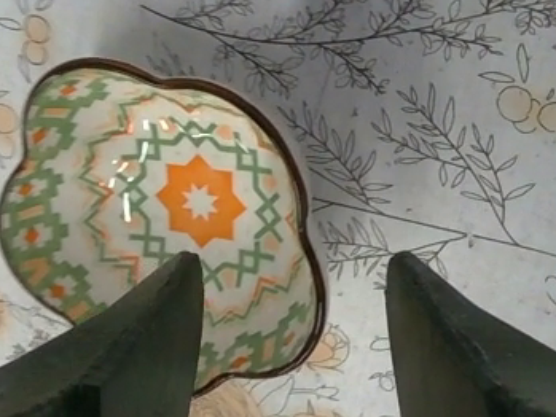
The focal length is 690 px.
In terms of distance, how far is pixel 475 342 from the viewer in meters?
0.093

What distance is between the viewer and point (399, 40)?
182 millimetres

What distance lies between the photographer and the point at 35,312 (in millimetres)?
267

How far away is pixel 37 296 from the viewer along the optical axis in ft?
0.669

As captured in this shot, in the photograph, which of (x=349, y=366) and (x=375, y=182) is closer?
(x=375, y=182)

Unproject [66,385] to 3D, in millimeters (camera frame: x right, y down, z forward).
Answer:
(-24, 20, 80)

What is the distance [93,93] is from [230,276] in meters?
0.070

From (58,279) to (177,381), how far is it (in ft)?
0.330

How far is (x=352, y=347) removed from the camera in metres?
0.221

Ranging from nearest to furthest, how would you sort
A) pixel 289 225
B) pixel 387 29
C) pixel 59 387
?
pixel 59 387
pixel 387 29
pixel 289 225

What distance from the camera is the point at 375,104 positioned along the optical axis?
0.191 m

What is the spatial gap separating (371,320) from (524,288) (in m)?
0.047

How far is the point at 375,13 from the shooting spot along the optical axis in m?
0.182

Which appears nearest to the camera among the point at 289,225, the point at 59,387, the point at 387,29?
the point at 59,387

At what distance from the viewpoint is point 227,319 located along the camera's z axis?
0.700ft

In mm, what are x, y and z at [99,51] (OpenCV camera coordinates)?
(-56, -50, 217)

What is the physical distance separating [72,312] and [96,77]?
0.071 meters

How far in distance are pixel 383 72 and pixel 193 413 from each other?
14.3 centimetres

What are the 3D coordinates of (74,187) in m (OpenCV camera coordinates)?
(-0.060, -0.007, 0.206)

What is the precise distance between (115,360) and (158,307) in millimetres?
21

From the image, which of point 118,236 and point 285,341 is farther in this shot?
point 118,236

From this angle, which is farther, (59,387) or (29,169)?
(29,169)

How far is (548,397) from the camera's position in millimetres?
73
